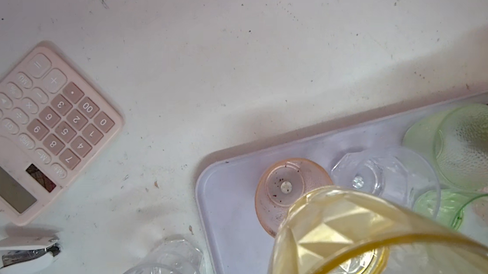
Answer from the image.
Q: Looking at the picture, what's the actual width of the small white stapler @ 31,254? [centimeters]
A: approx. 3.8 cm
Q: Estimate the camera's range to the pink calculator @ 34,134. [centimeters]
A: approx. 30.7 cm
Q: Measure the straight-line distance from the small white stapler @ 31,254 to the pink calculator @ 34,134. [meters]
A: approx. 0.122 m
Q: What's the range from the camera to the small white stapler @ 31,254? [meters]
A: approx. 0.318 m
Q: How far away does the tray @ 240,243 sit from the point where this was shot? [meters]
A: approx. 0.342 m
